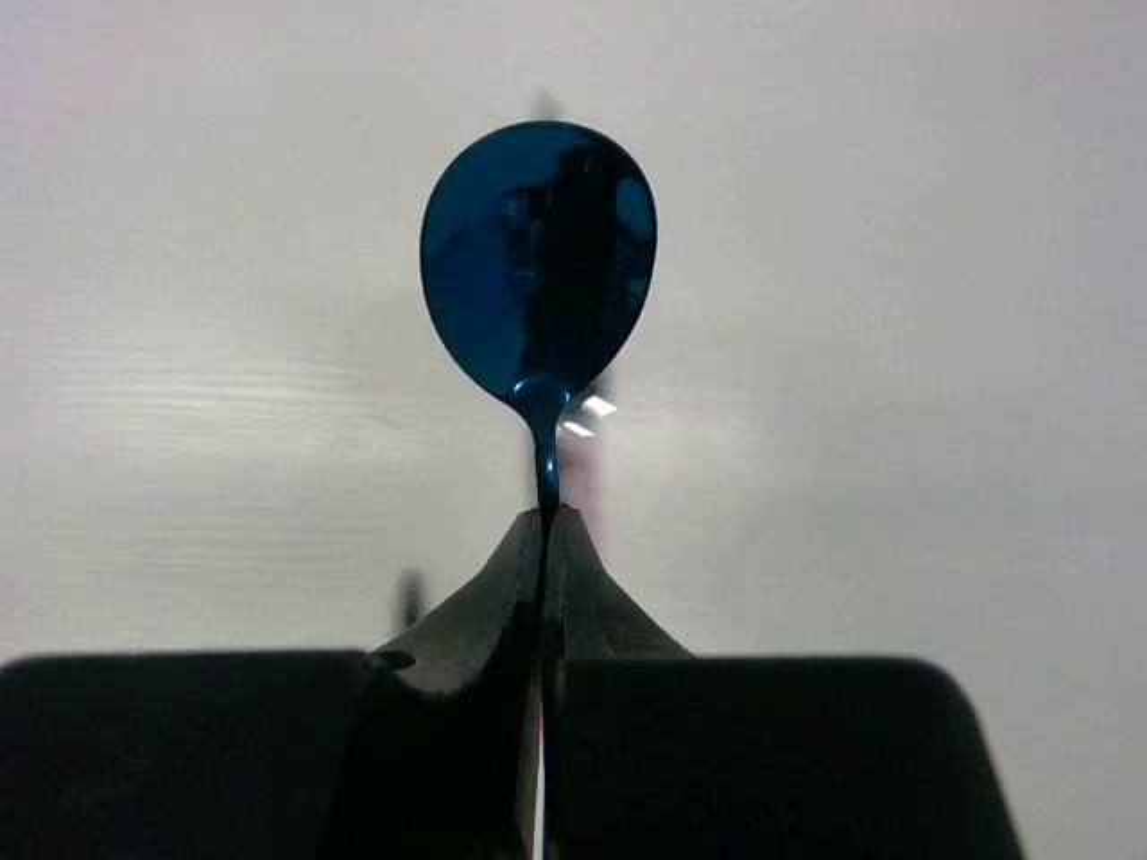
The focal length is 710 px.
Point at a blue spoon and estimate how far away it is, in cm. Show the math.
Location: (540, 223)
Edges: (420, 266), (618, 350)
Size in pixels = √((618 − 420)² + (350 − 266)²) = 215 px
True size ≈ 3.9 cm
Depth = focal length × true size / size in pixels = 710 × 3.9 / 215 = 12.9 cm
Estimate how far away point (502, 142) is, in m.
0.12
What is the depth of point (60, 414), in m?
0.26
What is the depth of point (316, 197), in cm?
25.9
